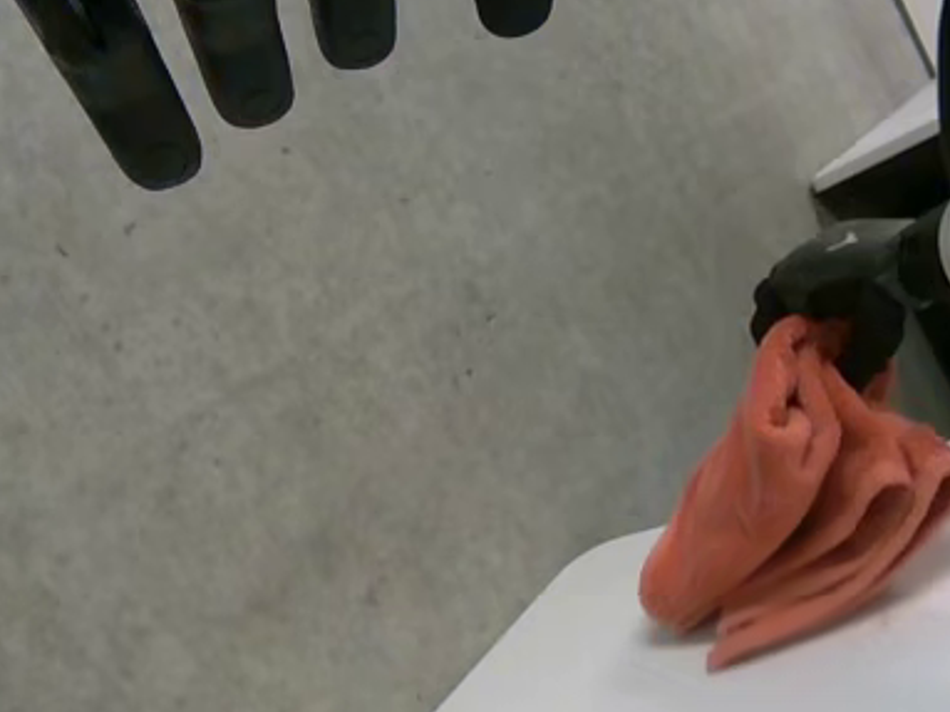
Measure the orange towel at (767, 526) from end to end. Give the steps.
True span ≈ 21.0 cm
Opposite edges: (677, 629), (887, 391)
Span in the image = √((887 - 677)² + (629 - 391)²) = 317 px
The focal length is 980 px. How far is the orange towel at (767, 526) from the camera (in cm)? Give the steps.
Depth = focal length × true span / span in the image = 980 × 21.0 / 317 = 64.9 cm
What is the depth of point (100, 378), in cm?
67.1
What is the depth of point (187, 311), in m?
0.74
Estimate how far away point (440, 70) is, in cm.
104.9
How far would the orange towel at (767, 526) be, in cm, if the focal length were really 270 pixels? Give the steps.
Depth = focal length × true span / span in the image = 270 × 21.0 / 317 = 17.9 cm
